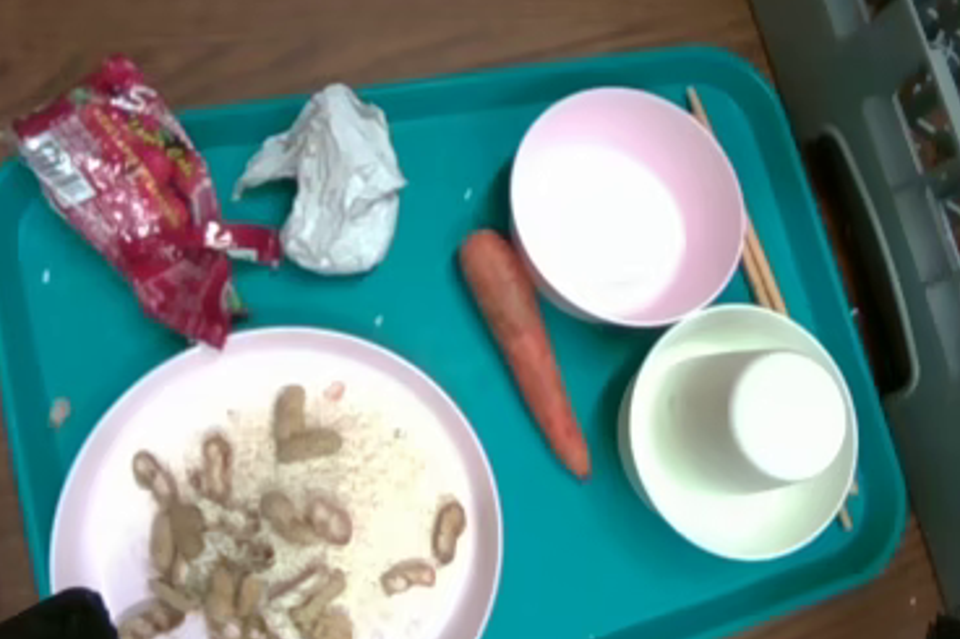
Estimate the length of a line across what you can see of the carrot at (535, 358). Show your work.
True size ~ 12.5 cm
Edge pixels: (474, 232), (589, 466)
Size in pixels = sqrt((589 - 474)**2 + (466 - 232)**2) = 261 px
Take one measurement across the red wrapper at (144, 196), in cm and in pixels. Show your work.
True size ~ 11.9 cm
Edge pixels: (61, 97), (244, 315)
Size in pixels = sqrt((244 - 61)**2 + (315 - 97)**2) = 285 px
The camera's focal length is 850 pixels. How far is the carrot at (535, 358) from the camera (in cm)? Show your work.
Distance from the camera = focal length * true size / size in pixels = 850 * 12.5 / 261 = 40.7 cm
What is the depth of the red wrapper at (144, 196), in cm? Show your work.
Distance from the camera = focal length * true size / size in pixels = 850 * 11.9 / 285 = 35.5 cm
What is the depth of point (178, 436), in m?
0.370
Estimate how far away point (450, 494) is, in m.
0.396
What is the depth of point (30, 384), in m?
0.359
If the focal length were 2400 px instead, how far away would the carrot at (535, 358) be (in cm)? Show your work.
Distance from the camera = focal length * true size / size in pixels = 2400 * 12.5 / 261 = 114.9 cm
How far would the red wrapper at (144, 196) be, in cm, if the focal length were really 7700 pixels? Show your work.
Distance from the camera = focal length * true size / size in pixels = 7700 * 11.9 / 285 = 321.5 cm
